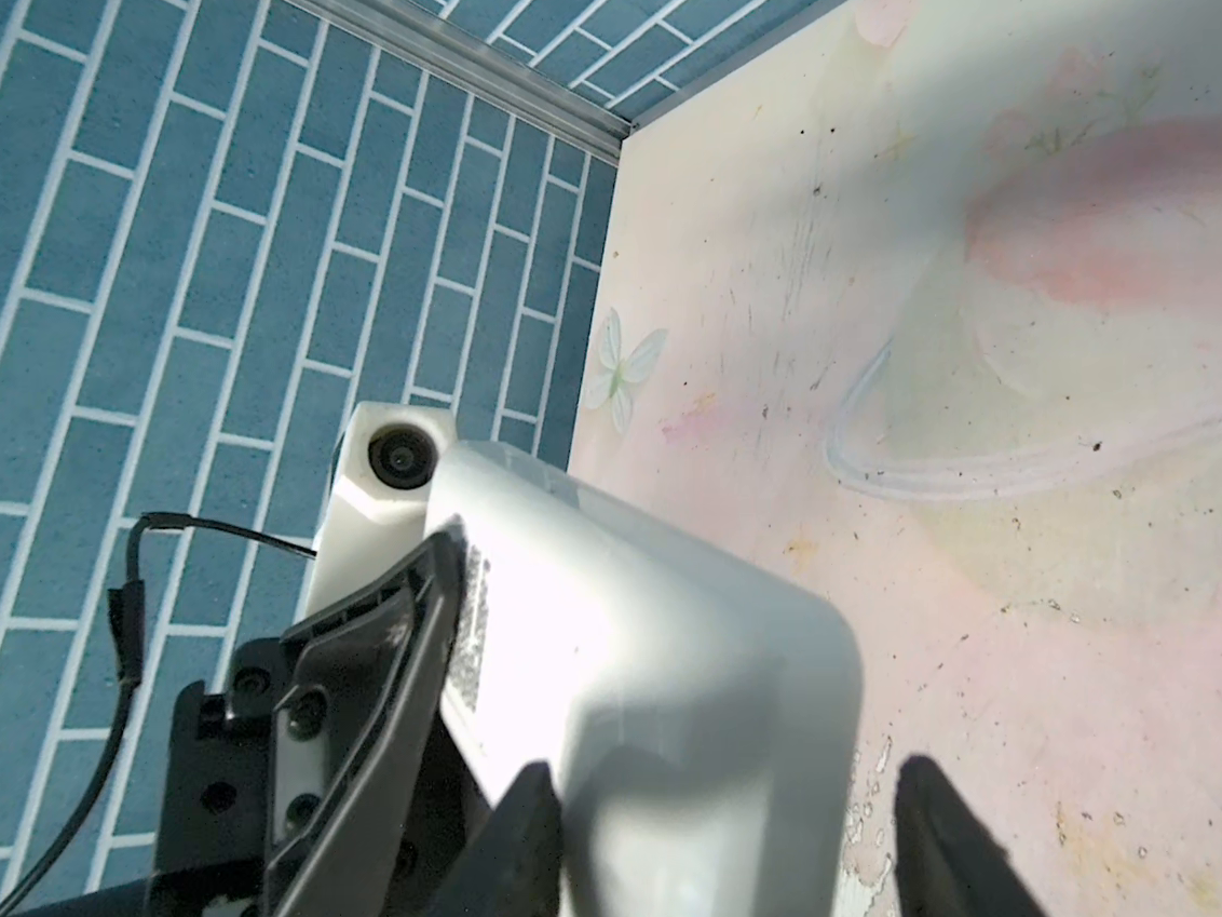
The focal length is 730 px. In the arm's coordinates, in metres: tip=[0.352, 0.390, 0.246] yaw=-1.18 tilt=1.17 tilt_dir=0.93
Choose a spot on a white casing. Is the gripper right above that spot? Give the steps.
White casing: pixel (648, 665)
Spot straight below the gripper: (711, 798)
Error right in the image ≈ 0.010 m (measured in the arm's xy plane; from this camera angle, the point appears left of the landing spot)
Error up in the image ≈ 0.013 m
Image right, in the arm's axes = (cos(yaw), sin(yaw)) = (cos(-1.18), sin(-1.18)) = (0.381, -0.925)
Image up, in the arm's axes = (-sin(yaw), cos(yaw)) = (0.925, 0.381)
Move = error right * image right + error up * image up = 0.010 * (0.381, -0.925) + 0.013 * (0.925, 0.381) = (0.016, -0.004) m
Goal = tip + move = (0.352, 0.390) + (0.016, -0.004) = (0.368, 0.386) m
Length of the move = sqrt(0.016^2 + (-0.004)^2) = 0.016 m
Lined up (within 0.02 m)? 0.016 < 0.02, so yes
